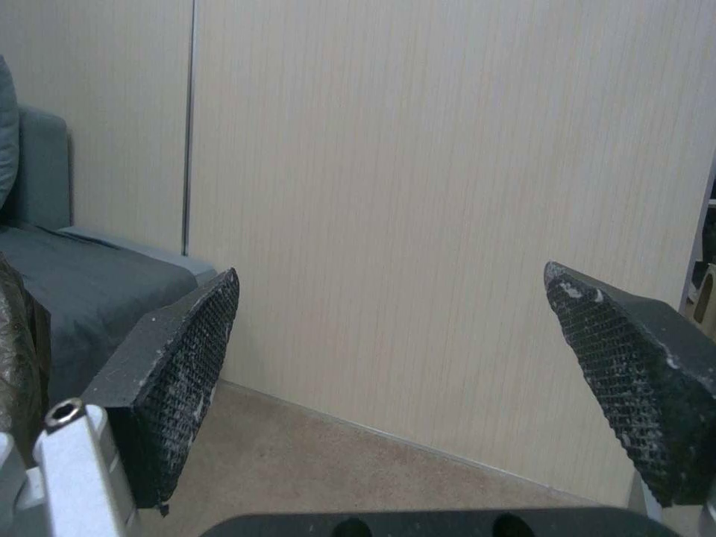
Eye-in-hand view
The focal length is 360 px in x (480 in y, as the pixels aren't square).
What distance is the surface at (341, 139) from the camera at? 91.5 centimeters.
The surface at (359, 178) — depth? 92.1 centimeters.
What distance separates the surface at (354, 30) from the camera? 86.3 centimeters.
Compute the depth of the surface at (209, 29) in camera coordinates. 95.6 centimeters.
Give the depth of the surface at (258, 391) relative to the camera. 113.3 centimeters.
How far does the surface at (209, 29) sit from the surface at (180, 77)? 13.6 centimeters.
